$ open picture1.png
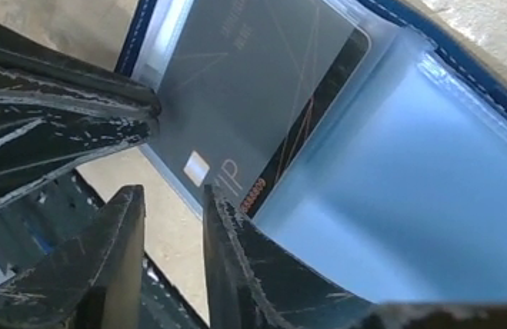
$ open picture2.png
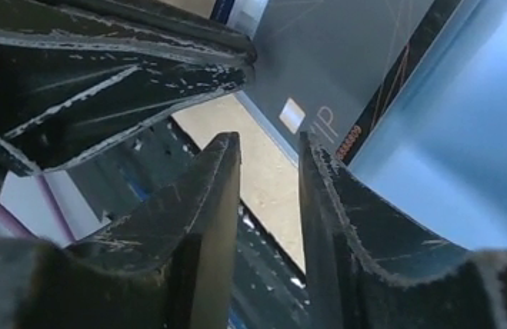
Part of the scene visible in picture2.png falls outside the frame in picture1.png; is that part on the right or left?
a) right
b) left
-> b)
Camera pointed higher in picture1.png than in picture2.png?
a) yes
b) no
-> a)
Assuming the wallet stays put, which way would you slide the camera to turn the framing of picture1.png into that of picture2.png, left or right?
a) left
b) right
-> a)
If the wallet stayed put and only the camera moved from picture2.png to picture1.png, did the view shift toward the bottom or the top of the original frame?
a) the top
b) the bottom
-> a)
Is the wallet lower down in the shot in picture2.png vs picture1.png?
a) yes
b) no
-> b)
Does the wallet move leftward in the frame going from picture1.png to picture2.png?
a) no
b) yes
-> a)
